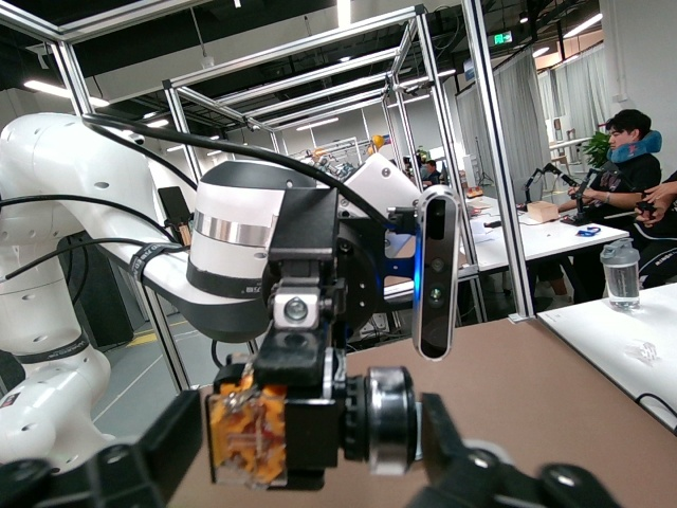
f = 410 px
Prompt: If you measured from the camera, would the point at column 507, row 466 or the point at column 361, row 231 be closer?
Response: the point at column 507, row 466

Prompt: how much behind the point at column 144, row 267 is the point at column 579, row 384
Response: 50.3cm

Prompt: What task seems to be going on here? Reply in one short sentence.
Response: Robot arms seem to be being operated or tested in a workspace.

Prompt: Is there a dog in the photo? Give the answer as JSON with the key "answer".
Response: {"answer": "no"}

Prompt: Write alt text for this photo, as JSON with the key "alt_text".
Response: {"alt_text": "A white robot arm with a black gripper and a camera on its end, above a brown tabletop, with metal frames and people seated at white tables behind it."}

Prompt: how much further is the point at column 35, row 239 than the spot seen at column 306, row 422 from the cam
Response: 41.0cm

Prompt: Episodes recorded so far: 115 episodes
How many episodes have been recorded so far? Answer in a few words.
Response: 115 episodes

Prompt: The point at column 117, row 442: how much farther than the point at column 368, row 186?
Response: 46.7cm

